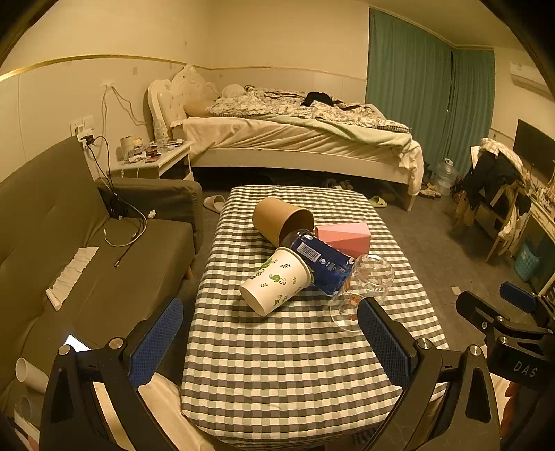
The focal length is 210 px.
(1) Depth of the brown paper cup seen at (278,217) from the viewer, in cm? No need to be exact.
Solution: Approximately 35 centimeters.
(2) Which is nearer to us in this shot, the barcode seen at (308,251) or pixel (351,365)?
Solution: It's pixel (351,365).
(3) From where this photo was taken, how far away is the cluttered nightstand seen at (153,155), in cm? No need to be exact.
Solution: Approximately 99 centimeters.
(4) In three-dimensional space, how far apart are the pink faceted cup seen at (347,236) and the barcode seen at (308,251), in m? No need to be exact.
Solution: Around 0.09 meters, point to point.
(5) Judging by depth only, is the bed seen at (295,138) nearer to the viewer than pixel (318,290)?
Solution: No
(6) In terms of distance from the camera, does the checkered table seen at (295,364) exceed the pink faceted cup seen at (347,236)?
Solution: No
